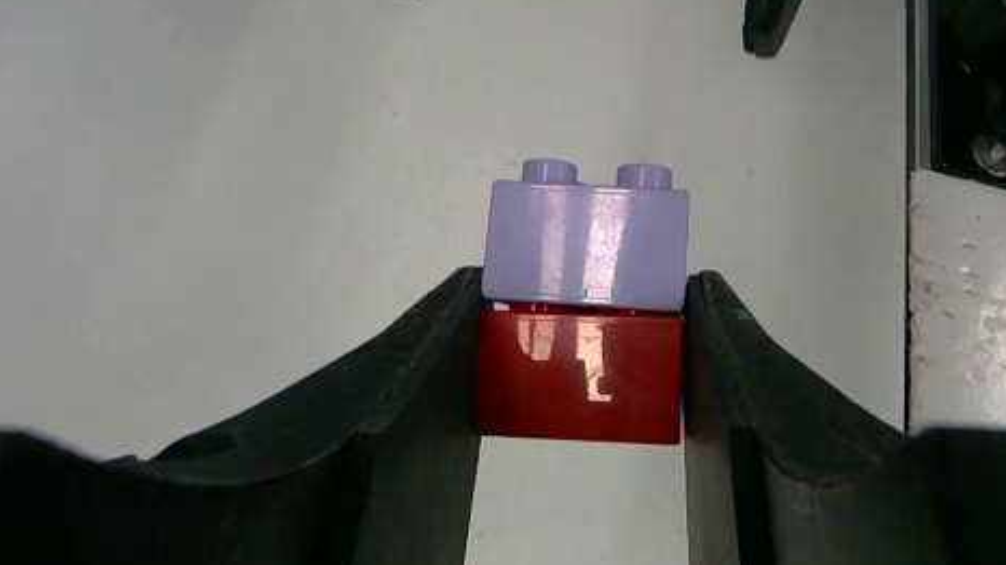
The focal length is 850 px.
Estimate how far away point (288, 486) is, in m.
0.057
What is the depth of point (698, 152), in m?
0.467
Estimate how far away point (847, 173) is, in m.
0.479
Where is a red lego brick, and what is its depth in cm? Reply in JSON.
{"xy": [566, 374], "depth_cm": 12.5}
